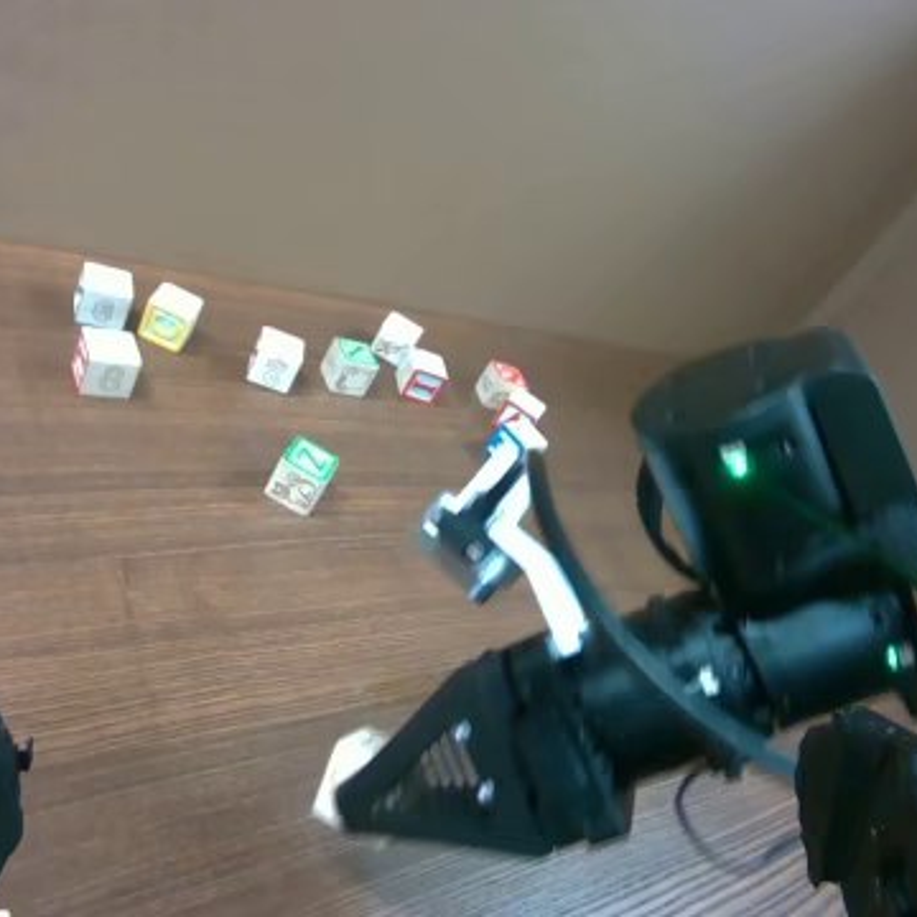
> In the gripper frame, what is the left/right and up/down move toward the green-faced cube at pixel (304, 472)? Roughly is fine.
left: 69 mm / down: 147 mm
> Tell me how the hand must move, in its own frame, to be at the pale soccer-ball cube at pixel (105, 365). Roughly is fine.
left: 183 mm / down: 88 mm / forward: 380 mm
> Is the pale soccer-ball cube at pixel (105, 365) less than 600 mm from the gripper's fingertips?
yes
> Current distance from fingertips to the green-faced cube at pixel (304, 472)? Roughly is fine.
396 mm
